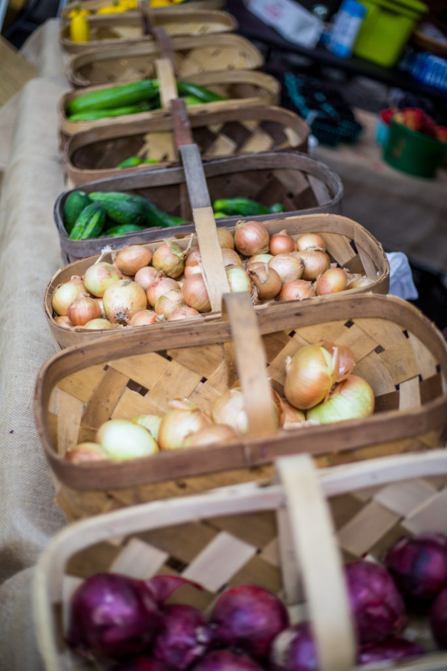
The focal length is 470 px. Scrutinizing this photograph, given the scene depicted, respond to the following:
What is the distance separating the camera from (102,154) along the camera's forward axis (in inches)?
71.2

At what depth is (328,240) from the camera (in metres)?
1.26

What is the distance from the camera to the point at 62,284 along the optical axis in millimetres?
1177

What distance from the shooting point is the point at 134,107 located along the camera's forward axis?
2.08 meters

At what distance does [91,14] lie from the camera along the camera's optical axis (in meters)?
2.85

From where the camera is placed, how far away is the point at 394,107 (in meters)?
3.48

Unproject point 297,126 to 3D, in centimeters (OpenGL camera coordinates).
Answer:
(27, 75, -170)

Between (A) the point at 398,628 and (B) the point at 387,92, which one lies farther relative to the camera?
(B) the point at 387,92

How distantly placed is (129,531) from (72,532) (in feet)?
0.23

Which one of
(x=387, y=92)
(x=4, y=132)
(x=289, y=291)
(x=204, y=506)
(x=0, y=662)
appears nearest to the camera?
(x=204, y=506)

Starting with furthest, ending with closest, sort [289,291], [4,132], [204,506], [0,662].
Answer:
1. [4,132]
2. [289,291]
3. [0,662]
4. [204,506]

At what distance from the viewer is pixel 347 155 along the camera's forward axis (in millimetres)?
2936

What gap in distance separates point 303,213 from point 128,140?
861 mm

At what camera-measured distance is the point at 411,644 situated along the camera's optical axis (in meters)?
0.62

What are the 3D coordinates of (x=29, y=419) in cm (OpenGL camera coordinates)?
(-44, -19, -107)

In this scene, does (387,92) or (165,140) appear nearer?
(165,140)

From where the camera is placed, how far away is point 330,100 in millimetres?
3092

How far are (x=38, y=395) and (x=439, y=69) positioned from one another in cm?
351

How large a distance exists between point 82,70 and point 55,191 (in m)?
0.75

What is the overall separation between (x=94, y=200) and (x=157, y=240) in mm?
359

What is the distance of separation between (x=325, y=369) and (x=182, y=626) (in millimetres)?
464

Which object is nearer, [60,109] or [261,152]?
[261,152]

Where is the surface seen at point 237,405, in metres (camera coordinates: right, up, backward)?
(0.02, -0.12, -0.81)
